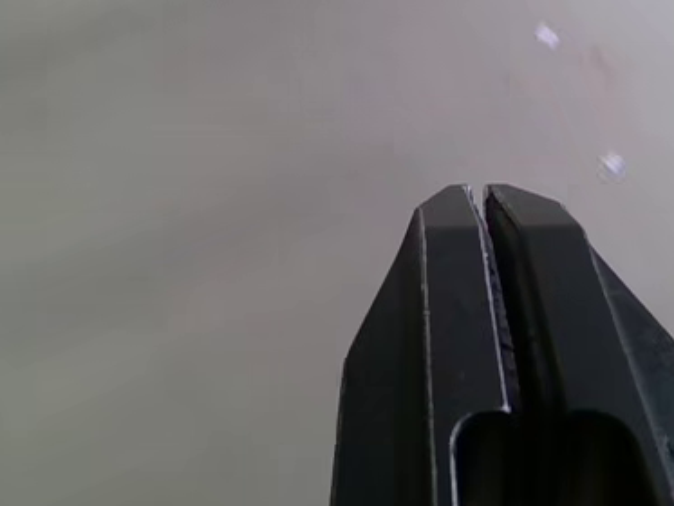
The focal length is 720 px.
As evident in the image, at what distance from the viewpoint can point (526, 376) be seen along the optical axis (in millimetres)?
65

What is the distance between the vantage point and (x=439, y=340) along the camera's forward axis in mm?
66

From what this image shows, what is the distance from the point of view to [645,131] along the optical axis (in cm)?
18.4

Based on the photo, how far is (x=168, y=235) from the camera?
135 mm

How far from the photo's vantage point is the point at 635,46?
192mm

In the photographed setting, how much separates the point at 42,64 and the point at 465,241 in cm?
10.5

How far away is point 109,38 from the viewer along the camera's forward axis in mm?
148

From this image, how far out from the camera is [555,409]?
2.40 inches

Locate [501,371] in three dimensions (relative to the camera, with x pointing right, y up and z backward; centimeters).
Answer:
(1.5, -1.0, -6.4)

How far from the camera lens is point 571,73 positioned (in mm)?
184

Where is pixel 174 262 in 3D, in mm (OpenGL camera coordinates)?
(-29, -2, -132)

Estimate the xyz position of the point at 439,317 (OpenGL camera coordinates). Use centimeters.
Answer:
(1.0, -0.6, -6.8)

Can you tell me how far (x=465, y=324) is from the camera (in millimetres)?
68
